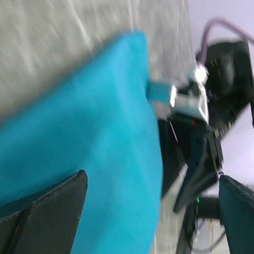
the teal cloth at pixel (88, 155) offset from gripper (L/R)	Left by 0.046 meters.
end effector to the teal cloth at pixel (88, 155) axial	0.024 meters.
